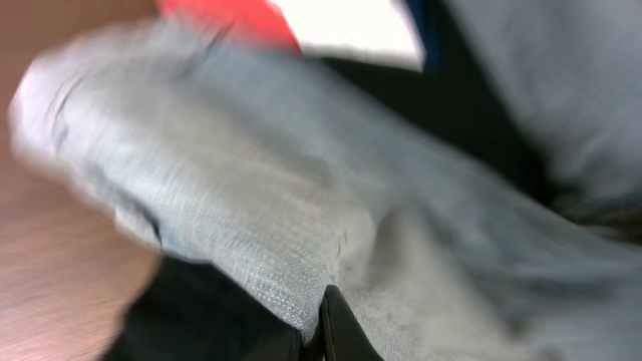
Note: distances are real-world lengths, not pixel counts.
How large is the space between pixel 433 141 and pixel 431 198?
46mm

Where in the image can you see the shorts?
(252, 202)

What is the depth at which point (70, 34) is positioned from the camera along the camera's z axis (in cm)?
22.6

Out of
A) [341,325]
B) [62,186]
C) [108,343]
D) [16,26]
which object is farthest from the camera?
[16,26]

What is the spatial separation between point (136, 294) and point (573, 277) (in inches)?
12.25

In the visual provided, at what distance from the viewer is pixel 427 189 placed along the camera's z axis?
253mm

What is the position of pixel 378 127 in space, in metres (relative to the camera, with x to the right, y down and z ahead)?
(0.047, -0.040, 0.255)

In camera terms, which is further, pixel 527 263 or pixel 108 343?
pixel 527 263

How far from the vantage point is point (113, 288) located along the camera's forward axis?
187 mm

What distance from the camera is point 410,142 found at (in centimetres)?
25.7

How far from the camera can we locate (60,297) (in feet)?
0.600

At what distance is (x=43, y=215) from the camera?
0.634ft

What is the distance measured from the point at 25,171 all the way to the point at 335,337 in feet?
0.760

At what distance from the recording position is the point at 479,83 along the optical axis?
0.272m

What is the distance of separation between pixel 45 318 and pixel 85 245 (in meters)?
0.042

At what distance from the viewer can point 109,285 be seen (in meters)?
0.187

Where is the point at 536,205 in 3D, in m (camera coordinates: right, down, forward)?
(0.176, 0.021, 0.261)

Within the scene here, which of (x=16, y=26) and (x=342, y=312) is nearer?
(x=342, y=312)
